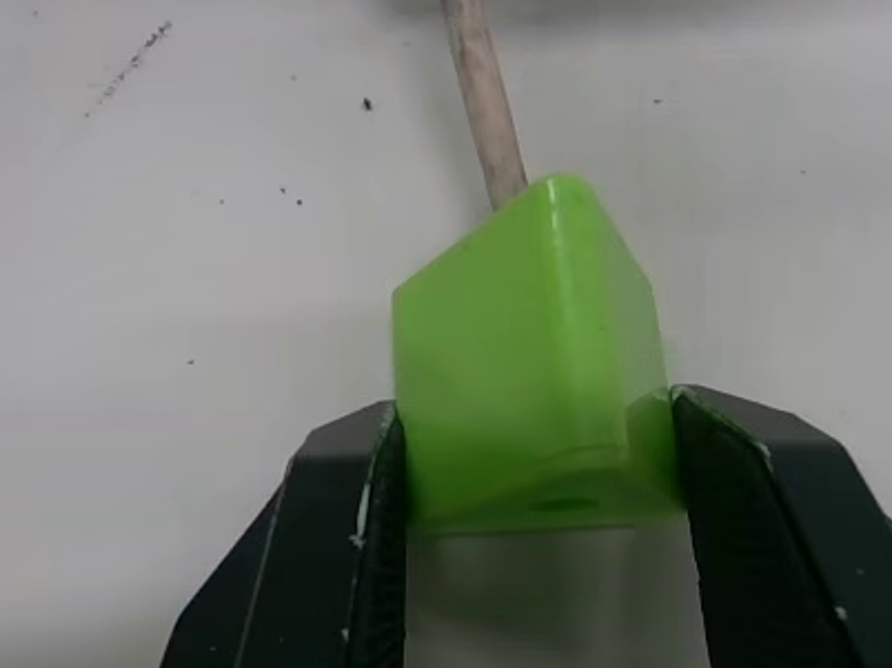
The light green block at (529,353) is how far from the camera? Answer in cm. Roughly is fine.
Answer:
About 8 cm.
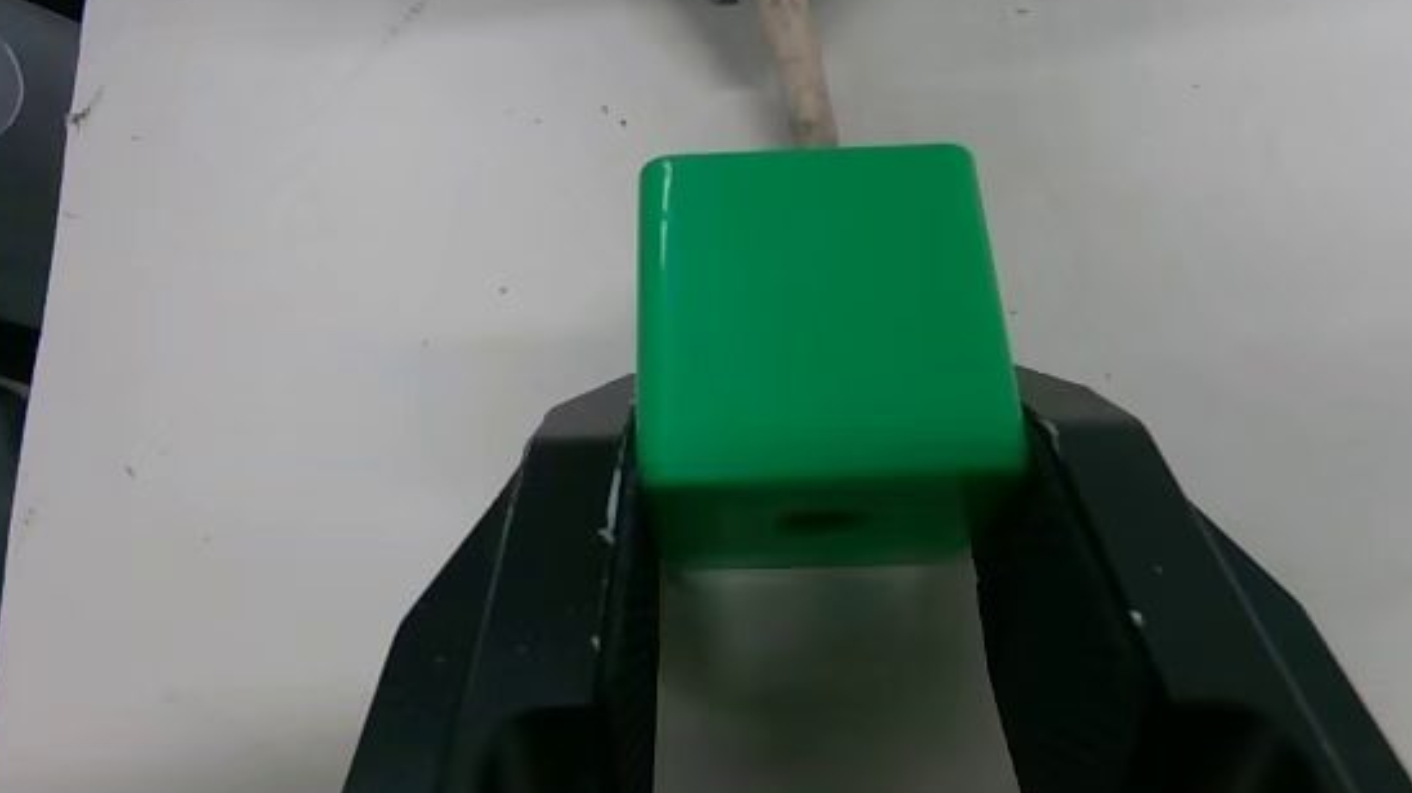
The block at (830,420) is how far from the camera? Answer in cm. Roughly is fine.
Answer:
About 7 cm.
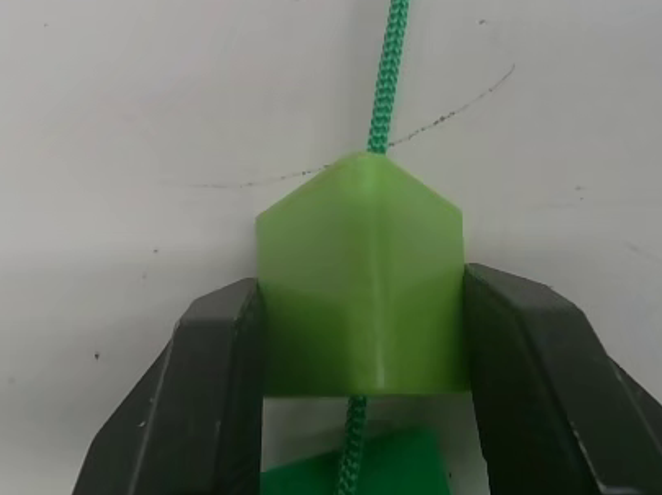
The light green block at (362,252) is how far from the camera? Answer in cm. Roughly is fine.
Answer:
About 8 cm.
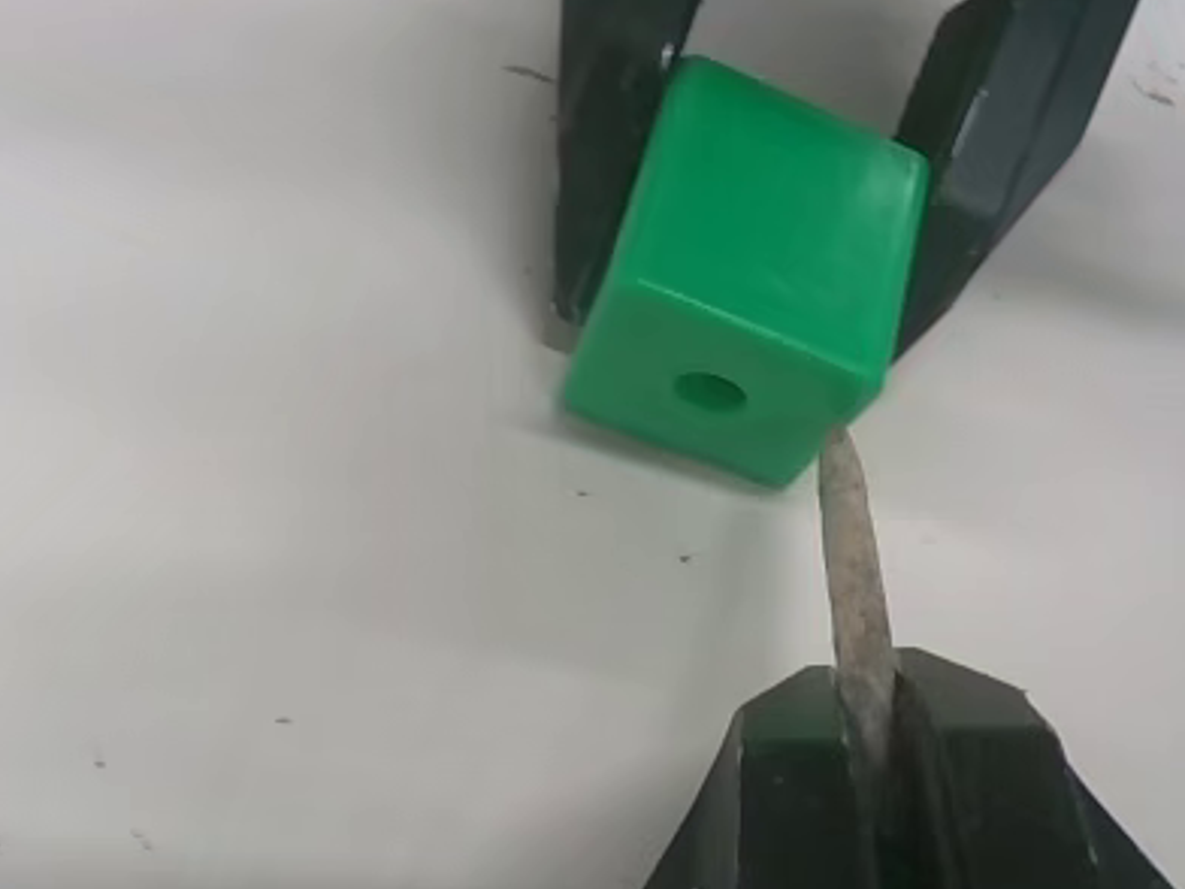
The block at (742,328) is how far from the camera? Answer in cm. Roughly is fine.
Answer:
About 11 cm.
